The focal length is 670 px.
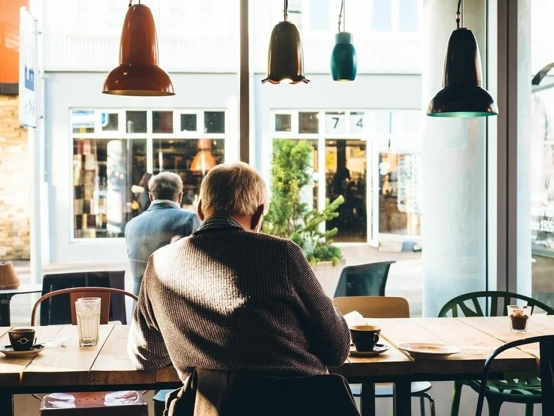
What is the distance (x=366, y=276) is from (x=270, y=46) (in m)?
2.07

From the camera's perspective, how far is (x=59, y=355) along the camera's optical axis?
2.30 meters

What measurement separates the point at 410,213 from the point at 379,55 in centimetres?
111

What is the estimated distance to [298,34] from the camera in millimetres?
2783

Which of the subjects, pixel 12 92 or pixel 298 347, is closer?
pixel 298 347

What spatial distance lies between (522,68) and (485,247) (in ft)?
3.78

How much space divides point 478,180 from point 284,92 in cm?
142

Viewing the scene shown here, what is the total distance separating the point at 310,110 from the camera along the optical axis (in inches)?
182

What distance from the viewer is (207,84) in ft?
14.6

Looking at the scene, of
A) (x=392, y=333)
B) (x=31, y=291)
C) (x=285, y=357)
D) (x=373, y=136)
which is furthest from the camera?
(x=373, y=136)

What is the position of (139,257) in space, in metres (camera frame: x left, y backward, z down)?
(0.86, -4.23, 0.31)

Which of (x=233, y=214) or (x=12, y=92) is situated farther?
(x=12, y=92)

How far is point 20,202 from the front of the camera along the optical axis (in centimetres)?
420

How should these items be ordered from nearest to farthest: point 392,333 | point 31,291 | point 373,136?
point 392,333
point 31,291
point 373,136

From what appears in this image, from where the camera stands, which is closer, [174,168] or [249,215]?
[249,215]

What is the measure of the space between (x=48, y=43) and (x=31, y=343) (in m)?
2.54

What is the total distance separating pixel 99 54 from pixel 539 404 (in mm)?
3486

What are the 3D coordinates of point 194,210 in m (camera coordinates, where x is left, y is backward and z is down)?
(0.53, -4.32, 0.01)

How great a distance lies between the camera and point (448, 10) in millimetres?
4309

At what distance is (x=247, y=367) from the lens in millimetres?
1751

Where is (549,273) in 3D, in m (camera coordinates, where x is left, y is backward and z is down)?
(-1.77, -4.36, 0.42)

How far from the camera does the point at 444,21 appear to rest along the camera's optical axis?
4.33 meters

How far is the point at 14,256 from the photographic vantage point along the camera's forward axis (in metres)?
4.20
